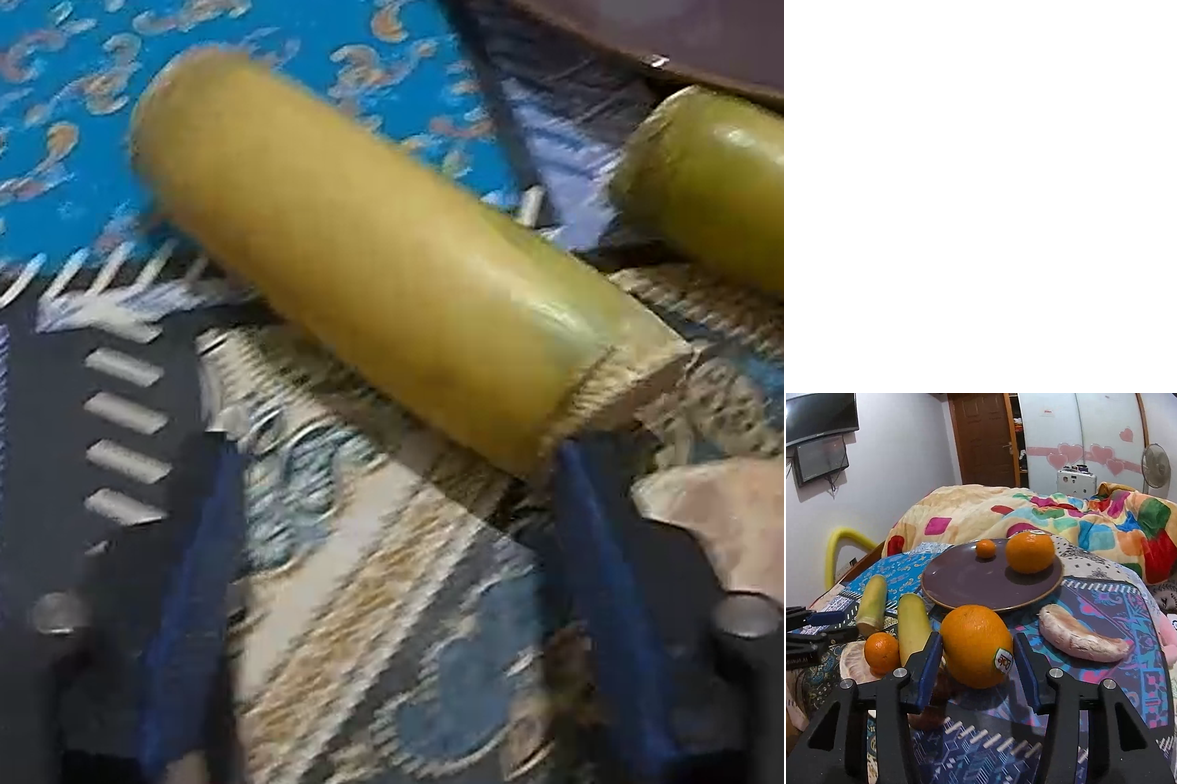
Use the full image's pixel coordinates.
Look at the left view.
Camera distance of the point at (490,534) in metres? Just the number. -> 0.138
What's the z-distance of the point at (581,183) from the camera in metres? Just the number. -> 0.180
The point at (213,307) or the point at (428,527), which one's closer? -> point at (428,527)
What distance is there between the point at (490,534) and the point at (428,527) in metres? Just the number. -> 0.010
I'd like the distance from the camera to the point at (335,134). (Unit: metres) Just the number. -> 0.145
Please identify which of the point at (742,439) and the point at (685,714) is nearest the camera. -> point at (685,714)
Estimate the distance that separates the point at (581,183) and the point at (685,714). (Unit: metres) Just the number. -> 0.133
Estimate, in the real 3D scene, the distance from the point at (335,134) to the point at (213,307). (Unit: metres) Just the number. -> 0.042
